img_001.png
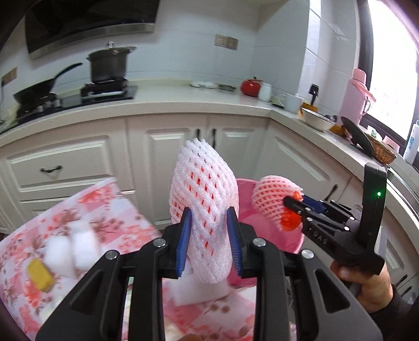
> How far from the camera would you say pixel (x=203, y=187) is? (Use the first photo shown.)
approx. 0.121 m
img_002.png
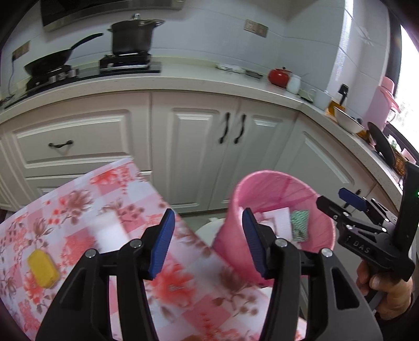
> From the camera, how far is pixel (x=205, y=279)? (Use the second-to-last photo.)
approx. 0.123 m
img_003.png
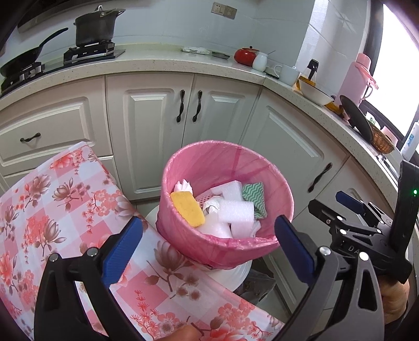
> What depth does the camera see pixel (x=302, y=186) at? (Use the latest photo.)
approx. 0.496 m
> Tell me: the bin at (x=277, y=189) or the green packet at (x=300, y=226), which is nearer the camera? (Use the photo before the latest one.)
the green packet
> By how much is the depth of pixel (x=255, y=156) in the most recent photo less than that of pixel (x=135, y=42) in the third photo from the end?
0.335 m
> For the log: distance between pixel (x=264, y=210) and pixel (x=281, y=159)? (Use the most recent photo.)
approx. 0.321 m
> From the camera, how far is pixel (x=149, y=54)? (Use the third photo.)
approx. 0.461 m
